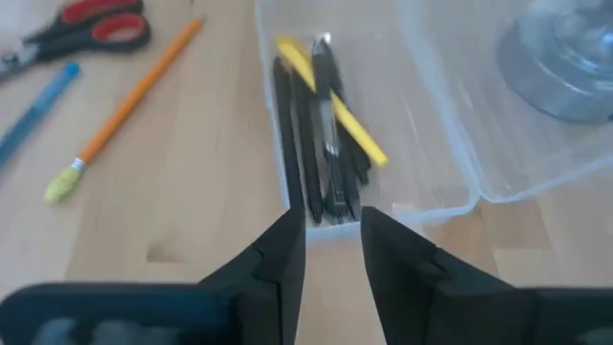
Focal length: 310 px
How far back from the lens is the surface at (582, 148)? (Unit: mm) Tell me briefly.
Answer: Looks like 266 millimetres.
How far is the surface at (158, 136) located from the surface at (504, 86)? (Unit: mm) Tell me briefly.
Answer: Somewhere around 309 millimetres.
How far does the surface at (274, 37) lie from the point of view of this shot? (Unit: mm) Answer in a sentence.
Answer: It's 288 millimetres away.
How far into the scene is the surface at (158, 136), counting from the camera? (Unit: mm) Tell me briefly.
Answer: 236 millimetres from the camera.
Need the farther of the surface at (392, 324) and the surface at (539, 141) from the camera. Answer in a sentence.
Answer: That's the surface at (539, 141).
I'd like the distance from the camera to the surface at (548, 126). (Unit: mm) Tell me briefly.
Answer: 273 millimetres or so.
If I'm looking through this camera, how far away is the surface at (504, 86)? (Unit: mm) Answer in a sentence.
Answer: That's 289 millimetres.
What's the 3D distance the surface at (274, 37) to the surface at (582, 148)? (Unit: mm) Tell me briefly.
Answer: Around 290 millimetres, point to point.
